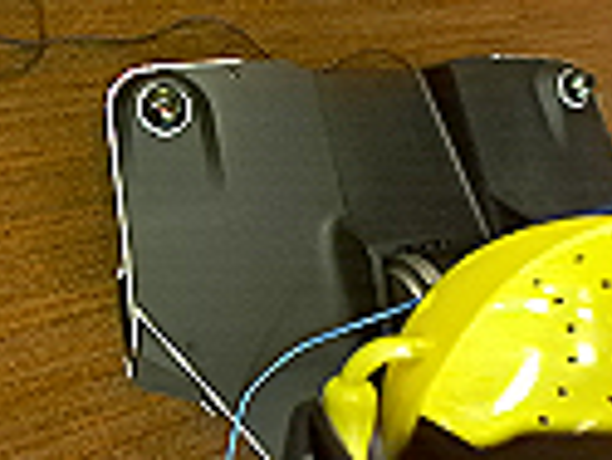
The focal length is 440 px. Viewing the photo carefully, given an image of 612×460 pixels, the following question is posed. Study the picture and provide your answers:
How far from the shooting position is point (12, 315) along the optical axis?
0.619 metres

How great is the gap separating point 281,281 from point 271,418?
0.122 meters

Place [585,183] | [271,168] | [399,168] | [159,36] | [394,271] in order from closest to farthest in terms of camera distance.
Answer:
[394,271], [271,168], [399,168], [585,183], [159,36]

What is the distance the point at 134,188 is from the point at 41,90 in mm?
400

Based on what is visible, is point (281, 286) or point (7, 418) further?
point (7, 418)

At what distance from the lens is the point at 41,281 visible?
635mm

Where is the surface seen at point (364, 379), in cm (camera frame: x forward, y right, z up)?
(12.0, 1.6, -4.0)

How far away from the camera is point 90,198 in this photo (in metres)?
0.669

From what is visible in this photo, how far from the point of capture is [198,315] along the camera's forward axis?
390mm

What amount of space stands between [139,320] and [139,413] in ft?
1.185

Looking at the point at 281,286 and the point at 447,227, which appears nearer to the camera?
the point at 281,286

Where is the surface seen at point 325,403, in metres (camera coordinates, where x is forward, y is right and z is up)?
(0.116, 0.005, -0.045)

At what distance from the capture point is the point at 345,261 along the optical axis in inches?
17.25

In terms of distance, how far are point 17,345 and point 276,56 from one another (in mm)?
632

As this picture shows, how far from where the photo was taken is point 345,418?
112 mm

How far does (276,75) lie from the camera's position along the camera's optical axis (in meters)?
0.483

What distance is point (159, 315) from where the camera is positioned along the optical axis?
1.252 ft
